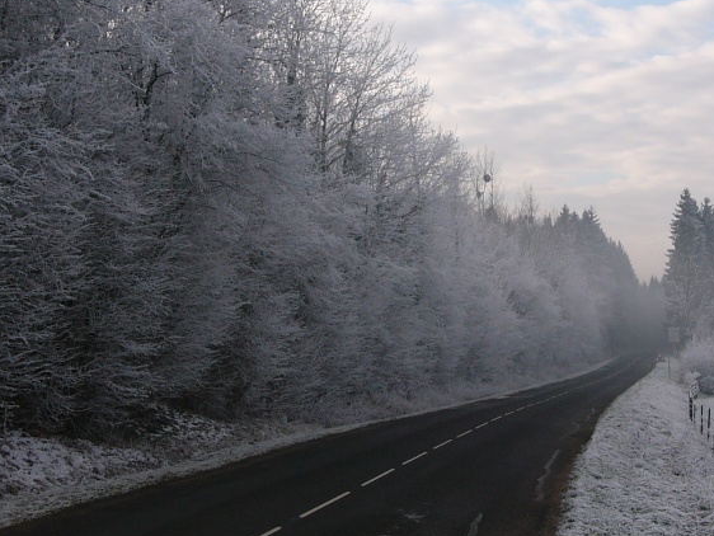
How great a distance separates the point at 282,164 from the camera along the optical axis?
66.7 feet

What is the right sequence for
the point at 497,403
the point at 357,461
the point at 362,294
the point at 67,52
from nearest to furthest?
1. the point at 67,52
2. the point at 357,461
3. the point at 362,294
4. the point at 497,403

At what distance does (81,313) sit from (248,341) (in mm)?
7485

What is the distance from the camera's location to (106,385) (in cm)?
1750

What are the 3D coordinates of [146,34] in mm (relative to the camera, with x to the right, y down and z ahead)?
(-4054, -4507, 15703)

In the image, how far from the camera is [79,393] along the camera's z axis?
16.9 m

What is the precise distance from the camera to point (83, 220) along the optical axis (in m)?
15.7

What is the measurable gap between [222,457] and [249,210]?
6.31 meters

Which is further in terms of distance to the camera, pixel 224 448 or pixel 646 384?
pixel 646 384

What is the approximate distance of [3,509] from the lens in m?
12.3

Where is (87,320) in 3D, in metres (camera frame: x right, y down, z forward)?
(-5.75, 1.13, 17.38)

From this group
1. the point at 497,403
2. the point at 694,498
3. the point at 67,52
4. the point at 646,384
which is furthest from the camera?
the point at 646,384

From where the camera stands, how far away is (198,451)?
19685 mm

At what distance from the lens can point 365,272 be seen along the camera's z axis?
3284cm

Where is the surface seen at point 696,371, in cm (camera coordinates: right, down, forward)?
(2725, 831, 6289)

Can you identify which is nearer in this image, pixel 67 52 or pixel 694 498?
pixel 694 498

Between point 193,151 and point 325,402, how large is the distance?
45.1 ft

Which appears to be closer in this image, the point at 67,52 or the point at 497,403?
the point at 67,52

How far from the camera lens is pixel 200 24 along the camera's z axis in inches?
694

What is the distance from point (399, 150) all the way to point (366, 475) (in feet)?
75.2

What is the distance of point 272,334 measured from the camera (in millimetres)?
24573

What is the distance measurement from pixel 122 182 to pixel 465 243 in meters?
41.3

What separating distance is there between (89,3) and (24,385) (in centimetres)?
758
